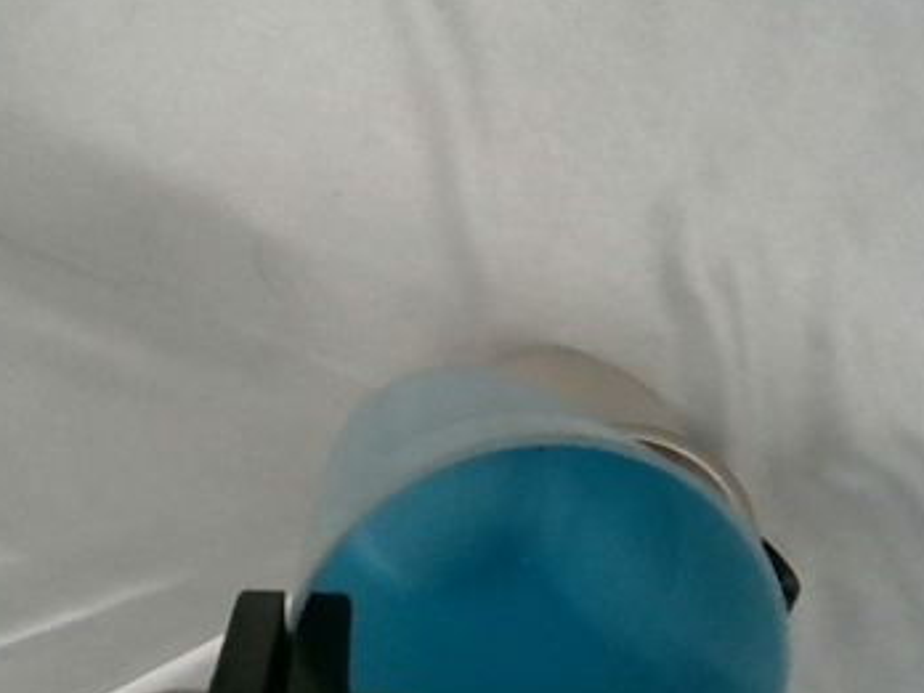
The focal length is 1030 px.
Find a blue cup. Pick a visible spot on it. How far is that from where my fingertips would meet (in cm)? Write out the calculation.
Where the fingertips would meet: pixel (291, 681), depth ≈ 16.4 cm
Blue cup: pixel (545, 580), depth ≈ 23.1 cm
Ahead = object depth - fingertip depth = 23.1 - 16.4 = 6.7 cm
Right of the fingertips ≈ 5.3 cm
Down from the fingertips ≈ 0.2 cm
Total distance = sqrt(ahead^2 + right^2 + down^2) = sqrt(6.7^2 + 5.3^2 + 0.2^2) = 8.5 cm
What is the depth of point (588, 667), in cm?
20.7
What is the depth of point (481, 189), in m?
0.360
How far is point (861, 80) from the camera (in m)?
0.354
